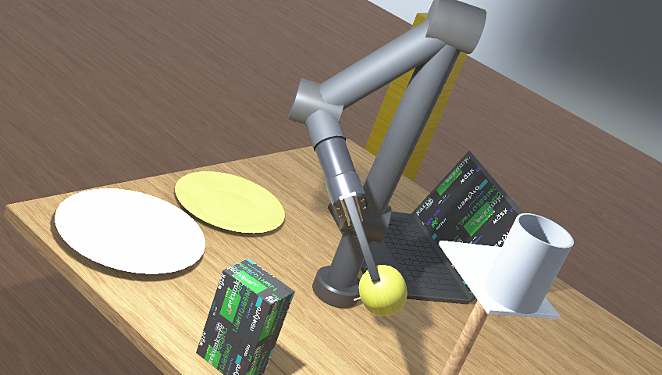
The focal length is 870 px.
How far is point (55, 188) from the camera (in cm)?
290.7
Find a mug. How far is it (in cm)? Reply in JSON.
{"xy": [528, 263], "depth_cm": 109.0}
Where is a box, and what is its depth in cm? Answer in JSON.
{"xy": [244, 319], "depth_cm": 126.2}
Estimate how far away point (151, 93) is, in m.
3.83
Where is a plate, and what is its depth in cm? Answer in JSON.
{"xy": [129, 230], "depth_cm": 155.7}
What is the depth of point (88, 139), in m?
3.28
